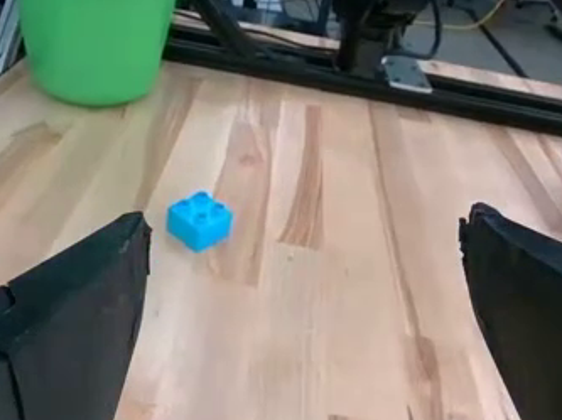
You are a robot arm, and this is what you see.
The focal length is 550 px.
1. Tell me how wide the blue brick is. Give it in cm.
approx. 4.0 centimeters
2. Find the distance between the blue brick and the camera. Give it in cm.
approx. 36.4 centimeters
